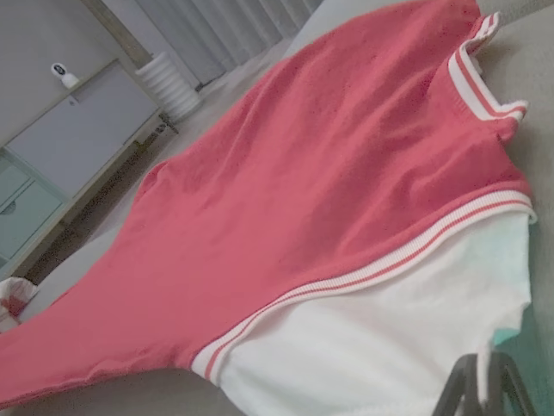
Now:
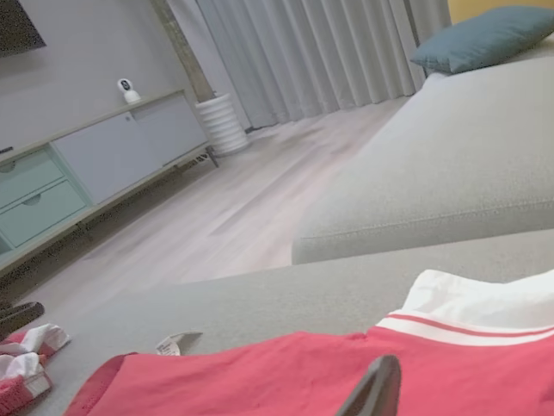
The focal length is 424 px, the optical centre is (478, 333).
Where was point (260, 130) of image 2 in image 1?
[209, 84]
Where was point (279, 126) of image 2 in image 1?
[227, 74]
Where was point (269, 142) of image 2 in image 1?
[221, 93]
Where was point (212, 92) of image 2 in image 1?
[147, 55]
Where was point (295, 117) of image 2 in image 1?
[241, 60]
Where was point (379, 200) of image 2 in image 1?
hidden
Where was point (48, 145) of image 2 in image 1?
[4, 150]
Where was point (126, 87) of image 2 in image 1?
[60, 72]
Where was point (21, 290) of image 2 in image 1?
hidden
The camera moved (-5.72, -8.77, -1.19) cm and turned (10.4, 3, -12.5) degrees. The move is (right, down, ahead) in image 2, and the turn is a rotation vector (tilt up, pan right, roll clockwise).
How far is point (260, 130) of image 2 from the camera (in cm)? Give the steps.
Same point in image 1: (209, 84)
Lens distortion: too large to triangulate
Depth ≈ 372.3 cm
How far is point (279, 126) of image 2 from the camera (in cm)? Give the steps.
Same point in image 1: (227, 74)
Lens distortion: too large to triangulate
Depth ≈ 366.2 cm
